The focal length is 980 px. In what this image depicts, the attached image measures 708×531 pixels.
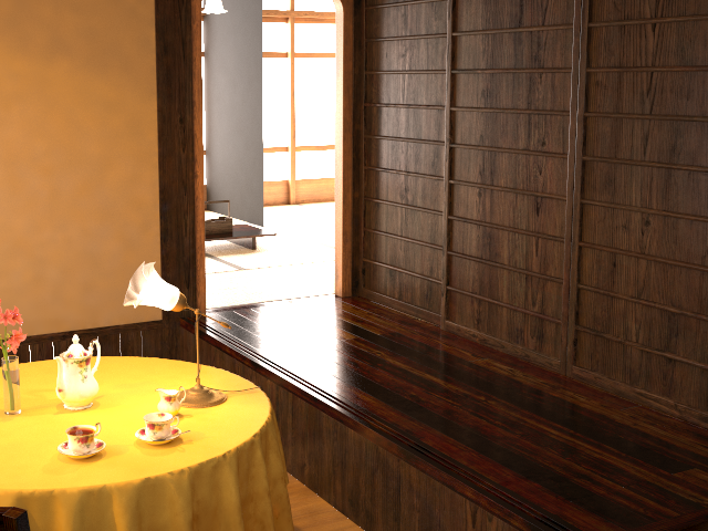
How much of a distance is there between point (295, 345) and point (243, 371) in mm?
325

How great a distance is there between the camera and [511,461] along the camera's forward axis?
3.60 metres

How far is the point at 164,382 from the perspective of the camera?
142 inches

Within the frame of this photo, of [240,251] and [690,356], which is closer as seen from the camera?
[690,356]

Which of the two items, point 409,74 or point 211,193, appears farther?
point 211,193

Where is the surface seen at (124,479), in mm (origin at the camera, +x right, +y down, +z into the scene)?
(-644, 601, 2735)

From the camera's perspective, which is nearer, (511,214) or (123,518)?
(123,518)

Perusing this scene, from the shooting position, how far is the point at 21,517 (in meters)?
1.92

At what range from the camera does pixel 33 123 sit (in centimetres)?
500

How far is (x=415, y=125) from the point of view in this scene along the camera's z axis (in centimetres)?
557

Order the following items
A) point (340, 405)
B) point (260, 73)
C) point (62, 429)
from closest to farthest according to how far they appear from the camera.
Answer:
point (62, 429) < point (340, 405) < point (260, 73)

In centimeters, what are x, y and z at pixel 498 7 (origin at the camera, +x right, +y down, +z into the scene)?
(70, -126, 480)

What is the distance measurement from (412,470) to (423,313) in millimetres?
2041

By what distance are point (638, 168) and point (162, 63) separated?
2.61 metres

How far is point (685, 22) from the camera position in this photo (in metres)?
3.88

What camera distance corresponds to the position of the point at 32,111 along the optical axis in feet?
16.4

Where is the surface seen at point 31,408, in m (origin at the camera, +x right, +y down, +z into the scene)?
(-1.10, 0.49, 3.29)

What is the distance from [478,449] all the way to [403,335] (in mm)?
1629

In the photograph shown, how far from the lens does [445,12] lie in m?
5.23

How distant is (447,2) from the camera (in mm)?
5208

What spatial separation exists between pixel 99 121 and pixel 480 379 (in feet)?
7.95

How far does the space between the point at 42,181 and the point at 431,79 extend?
217cm

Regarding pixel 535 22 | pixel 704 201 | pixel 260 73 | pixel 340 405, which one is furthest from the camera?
pixel 260 73
